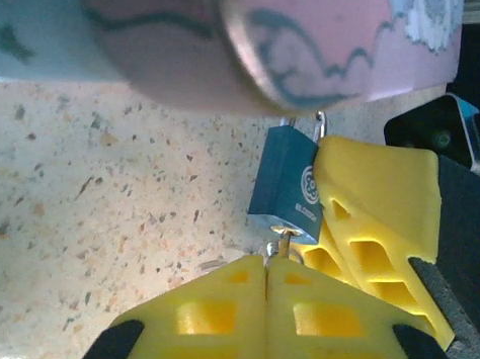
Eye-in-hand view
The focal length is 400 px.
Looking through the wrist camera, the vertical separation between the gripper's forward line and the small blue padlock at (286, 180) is 15 mm up.
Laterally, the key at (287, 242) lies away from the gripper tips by 5 mm right.
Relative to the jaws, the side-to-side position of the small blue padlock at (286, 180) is 5 mm right.
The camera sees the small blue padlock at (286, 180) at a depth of 105 mm.
